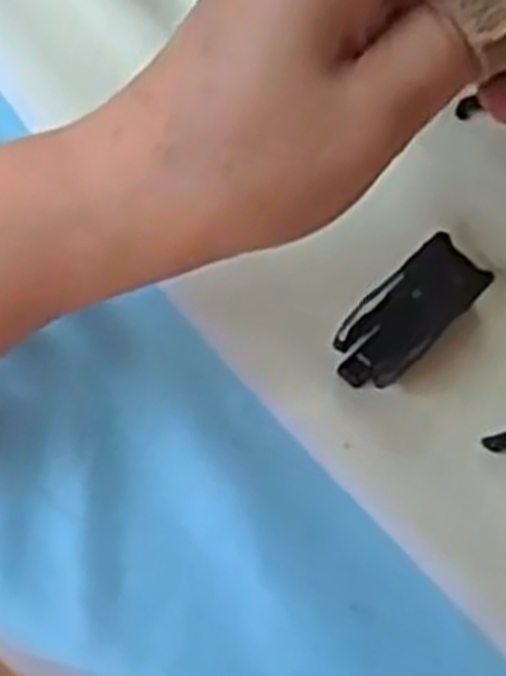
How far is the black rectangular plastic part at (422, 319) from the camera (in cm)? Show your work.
Edges: (464, 254), (342, 378)
True size ≈ 4.7 cm
Apparent size = √((464 - 342)² + (378 - 254)²) = 174 px
Focal length ≈ 1160 px
Depth = focal length × true size / apparent size = 1160 × 4.7 / 174 = 31.3 cm
